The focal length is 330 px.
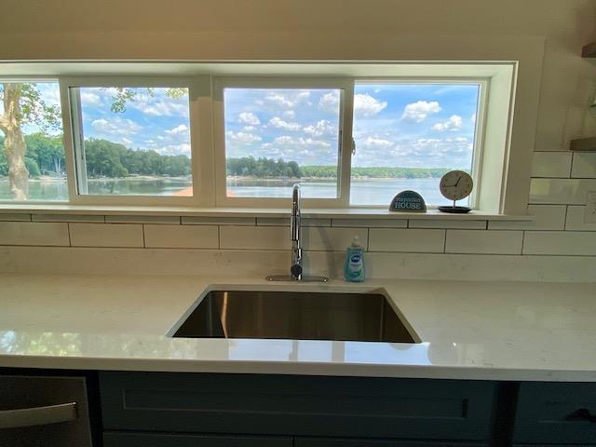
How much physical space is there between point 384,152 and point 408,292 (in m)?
0.61

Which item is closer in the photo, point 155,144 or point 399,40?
point 399,40

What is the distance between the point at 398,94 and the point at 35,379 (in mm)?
1482

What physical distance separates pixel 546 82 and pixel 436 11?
1.52ft

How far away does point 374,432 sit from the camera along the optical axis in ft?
2.50

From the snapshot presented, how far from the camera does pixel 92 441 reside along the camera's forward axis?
769 mm

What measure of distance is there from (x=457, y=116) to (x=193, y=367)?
1.35m

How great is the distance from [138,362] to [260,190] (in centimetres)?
86

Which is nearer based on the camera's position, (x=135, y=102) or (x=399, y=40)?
(x=399, y=40)

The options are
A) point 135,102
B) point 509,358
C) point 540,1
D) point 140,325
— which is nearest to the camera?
point 509,358

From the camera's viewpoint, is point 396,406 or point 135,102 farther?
point 135,102

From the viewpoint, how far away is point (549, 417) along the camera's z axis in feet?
2.43

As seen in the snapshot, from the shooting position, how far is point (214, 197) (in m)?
1.38

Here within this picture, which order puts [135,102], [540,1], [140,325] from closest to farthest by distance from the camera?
[140,325], [540,1], [135,102]

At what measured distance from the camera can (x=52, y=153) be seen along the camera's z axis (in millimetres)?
1428

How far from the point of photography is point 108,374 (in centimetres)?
75

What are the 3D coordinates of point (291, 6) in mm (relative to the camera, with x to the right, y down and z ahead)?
(-21, -737, 1128)

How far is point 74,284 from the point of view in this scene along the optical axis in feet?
3.92

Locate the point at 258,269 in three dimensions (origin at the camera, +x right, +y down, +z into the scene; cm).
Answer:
(-16, 18, 131)

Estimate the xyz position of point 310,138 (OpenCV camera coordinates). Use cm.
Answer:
(5, -36, 139)

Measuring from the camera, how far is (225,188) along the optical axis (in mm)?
1403

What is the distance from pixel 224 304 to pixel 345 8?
44.1 inches

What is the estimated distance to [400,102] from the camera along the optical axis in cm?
138
